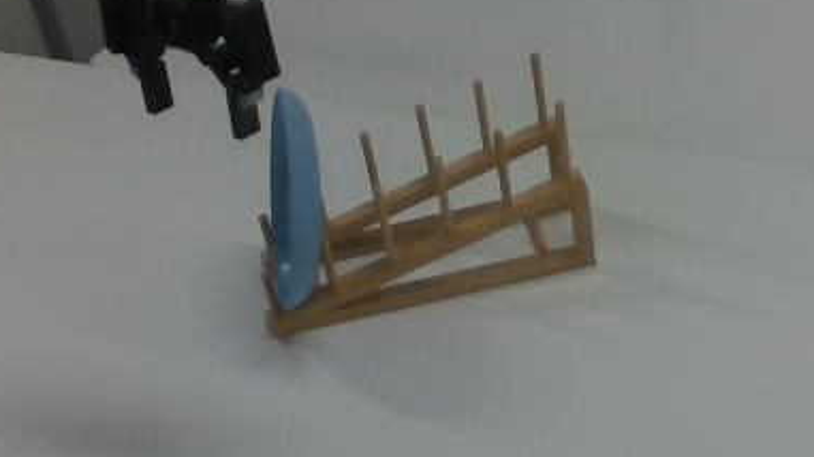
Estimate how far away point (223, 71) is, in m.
0.893
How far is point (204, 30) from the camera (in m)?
0.890
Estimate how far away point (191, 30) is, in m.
0.889
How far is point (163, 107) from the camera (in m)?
0.975
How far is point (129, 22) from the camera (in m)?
0.952
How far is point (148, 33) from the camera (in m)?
0.916
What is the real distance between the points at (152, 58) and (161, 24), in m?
0.052
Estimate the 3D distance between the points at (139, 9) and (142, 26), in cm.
1.3
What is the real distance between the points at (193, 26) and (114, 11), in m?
0.084
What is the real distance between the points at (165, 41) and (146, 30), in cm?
1.5
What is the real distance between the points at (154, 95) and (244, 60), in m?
0.125
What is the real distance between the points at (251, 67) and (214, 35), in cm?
4.7
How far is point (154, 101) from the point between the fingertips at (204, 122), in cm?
4.6
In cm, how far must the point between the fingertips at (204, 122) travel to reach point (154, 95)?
4.7
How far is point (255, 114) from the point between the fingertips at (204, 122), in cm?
5.8
